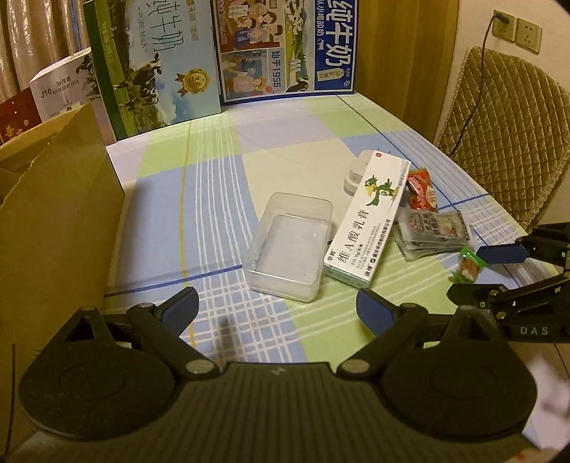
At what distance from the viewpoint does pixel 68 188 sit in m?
0.16

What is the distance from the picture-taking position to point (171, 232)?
0.25 meters

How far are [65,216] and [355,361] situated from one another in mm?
203

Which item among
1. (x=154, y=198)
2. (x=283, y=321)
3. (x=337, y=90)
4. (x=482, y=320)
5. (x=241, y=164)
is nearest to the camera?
(x=482, y=320)

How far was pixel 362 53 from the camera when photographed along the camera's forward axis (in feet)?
1.76

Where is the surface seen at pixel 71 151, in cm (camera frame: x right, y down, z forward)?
(-17.1, -6.1, 16.3)

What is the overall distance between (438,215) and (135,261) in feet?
0.95

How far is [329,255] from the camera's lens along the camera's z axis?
194 millimetres

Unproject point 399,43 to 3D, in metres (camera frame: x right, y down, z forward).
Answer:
(0.324, -0.490, 0.537)

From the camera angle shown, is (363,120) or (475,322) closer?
(475,322)

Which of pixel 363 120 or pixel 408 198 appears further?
pixel 363 120

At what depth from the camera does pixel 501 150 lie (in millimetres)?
510

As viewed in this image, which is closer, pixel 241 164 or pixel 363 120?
pixel 241 164

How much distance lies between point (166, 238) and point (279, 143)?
0.20 metres

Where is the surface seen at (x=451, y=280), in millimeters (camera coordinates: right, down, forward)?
(154, 48, 197)

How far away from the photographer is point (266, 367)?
61mm

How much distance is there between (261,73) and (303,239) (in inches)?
14.35

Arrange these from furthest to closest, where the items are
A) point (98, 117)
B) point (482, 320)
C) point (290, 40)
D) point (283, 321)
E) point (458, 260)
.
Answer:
point (290, 40), point (98, 117), point (458, 260), point (283, 321), point (482, 320)

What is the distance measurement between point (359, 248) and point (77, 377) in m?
0.18

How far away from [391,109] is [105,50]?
2.403ft

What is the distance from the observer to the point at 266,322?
0.599ft

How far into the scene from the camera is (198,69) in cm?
37.0

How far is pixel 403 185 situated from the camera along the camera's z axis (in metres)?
0.21
